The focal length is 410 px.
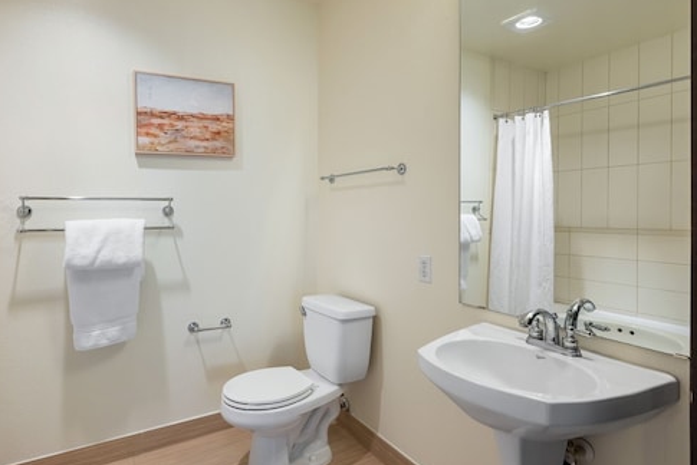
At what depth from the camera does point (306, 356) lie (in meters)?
2.41

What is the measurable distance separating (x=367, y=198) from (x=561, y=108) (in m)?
1.00

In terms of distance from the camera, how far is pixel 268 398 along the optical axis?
1.77 m

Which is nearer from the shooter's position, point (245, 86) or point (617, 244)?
point (617, 244)

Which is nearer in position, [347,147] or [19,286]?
[19,286]

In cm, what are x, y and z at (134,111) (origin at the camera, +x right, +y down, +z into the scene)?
(-107, -61, 192)

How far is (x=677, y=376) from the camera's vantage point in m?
1.13

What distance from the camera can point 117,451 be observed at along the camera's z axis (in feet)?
6.51

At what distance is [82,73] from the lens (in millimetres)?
1795

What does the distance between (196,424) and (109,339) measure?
701 millimetres

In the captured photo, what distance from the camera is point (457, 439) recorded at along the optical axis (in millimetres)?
1695

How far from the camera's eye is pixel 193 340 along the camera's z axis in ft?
7.13

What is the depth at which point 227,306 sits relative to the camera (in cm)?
226

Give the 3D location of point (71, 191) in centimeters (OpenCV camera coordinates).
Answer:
(-131, -19, 181)

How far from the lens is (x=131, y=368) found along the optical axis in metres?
2.01

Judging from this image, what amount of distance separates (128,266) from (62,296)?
1.14ft

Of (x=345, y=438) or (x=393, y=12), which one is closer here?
(x=393, y=12)

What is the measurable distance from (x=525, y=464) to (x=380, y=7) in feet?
6.38

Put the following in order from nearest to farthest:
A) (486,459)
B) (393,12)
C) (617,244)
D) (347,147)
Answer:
(617,244) → (486,459) → (393,12) → (347,147)

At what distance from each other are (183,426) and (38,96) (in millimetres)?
1777

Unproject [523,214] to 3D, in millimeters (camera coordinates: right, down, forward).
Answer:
(621, -71, 1508)

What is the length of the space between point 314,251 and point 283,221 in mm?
278

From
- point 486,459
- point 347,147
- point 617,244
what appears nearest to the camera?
point 617,244
